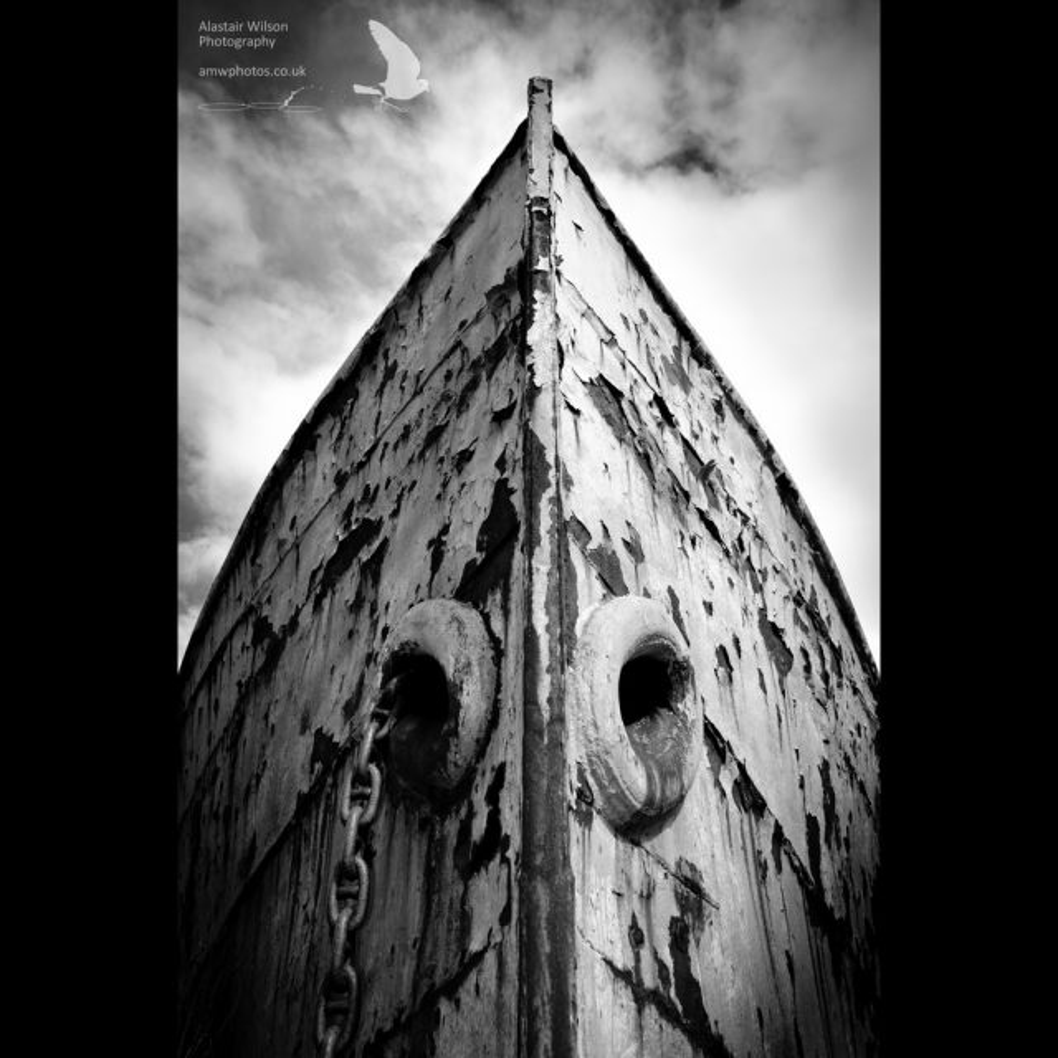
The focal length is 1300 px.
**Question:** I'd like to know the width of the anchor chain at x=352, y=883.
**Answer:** 8 cm.

